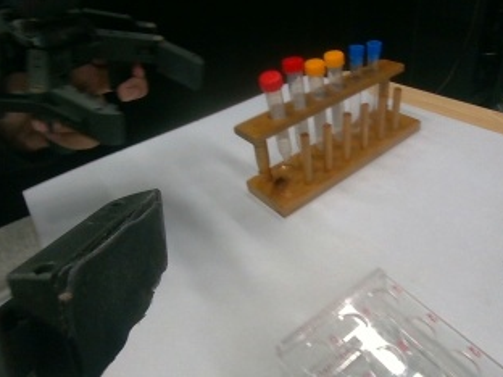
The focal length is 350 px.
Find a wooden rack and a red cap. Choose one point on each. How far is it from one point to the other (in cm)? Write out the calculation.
Wooden rack: at (286, 184), depth ~ 38.2 cm
Red cap: at (270, 79), depth ~ 32.3 cm
Offset across the image ~ 9.8 cm
Depth offset = 38.2 - 32.3 = 5.9 cm
Total distance = sqrt(offset across the image**2 + depth offset**2) = sqrt(9.8**2 + 5.9**2) = 11.4 cm
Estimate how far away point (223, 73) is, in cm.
132.4
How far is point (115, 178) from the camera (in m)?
0.456
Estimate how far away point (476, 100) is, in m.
1.659
